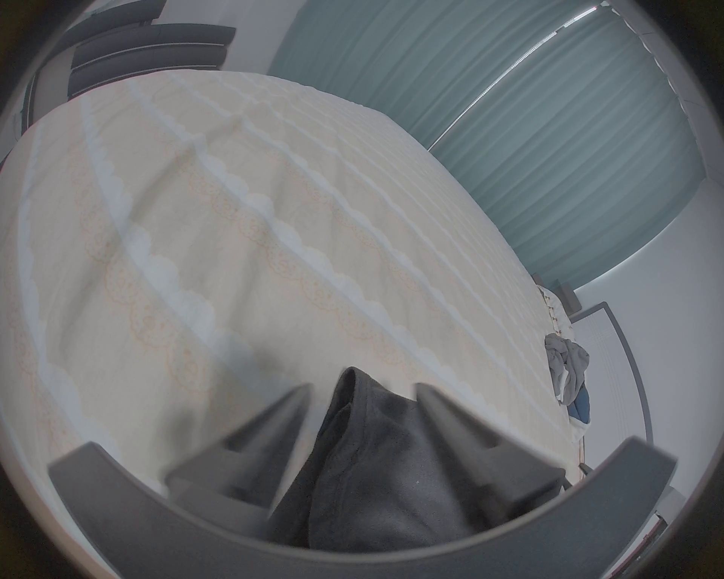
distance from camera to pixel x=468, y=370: 172 mm
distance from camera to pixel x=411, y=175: 366 mm
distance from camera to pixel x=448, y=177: 742 mm
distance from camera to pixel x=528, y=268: 1351 mm
